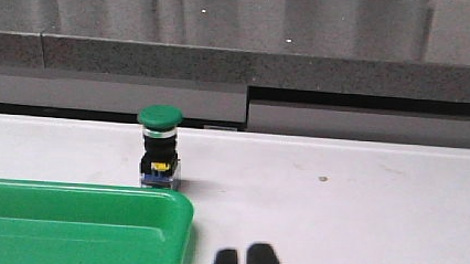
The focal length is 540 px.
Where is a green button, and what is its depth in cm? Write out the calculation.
Location: (157, 116)
Edge pixels: (138, 117), (182, 117)
Size in pixels = 182 − 138 = 44 px
Actual size ≈ 3.7 cm
Depth = focal length × actual size ÷ size in pixels = 540 × 3.7 ÷ 44 = 45.4 cm
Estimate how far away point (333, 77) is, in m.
0.567
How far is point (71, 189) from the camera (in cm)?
43.9
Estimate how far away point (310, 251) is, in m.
0.424
